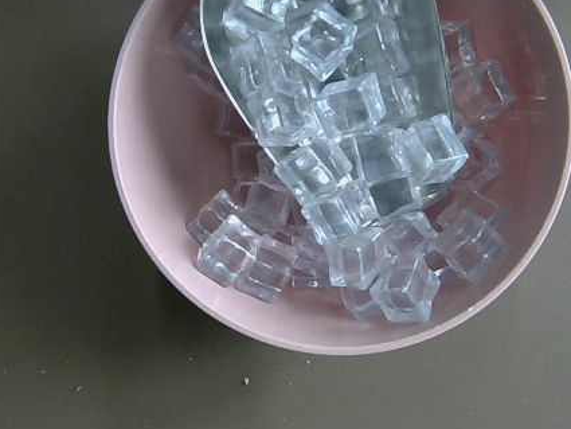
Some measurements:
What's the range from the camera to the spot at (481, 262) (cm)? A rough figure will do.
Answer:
28 cm
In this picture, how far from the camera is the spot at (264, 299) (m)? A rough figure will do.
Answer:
0.30 m
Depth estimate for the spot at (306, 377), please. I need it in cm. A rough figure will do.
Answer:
36 cm
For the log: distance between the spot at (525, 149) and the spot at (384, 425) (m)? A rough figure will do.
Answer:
0.17 m
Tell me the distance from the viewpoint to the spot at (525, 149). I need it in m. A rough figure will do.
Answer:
0.29 m
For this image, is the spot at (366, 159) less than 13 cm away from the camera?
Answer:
no
